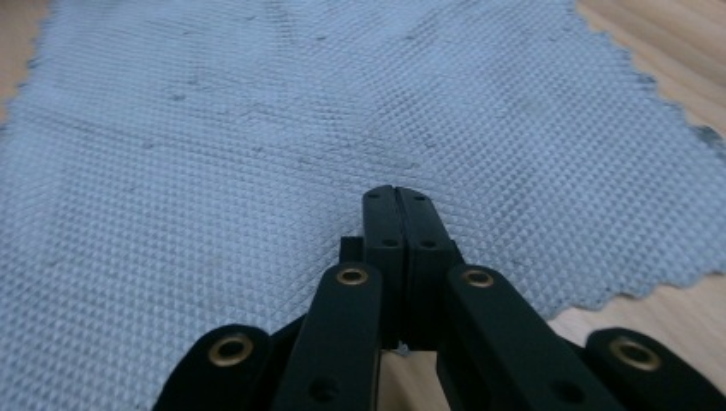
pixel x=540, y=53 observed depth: 17.6 centimetres
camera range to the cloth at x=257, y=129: 17.2 centimetres
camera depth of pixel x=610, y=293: 10.2 centimetres
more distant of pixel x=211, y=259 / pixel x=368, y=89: pixel x=368, y=89
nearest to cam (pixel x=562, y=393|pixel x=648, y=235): pixel x=562, y=393
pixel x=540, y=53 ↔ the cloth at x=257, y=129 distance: 13.8 centimetres
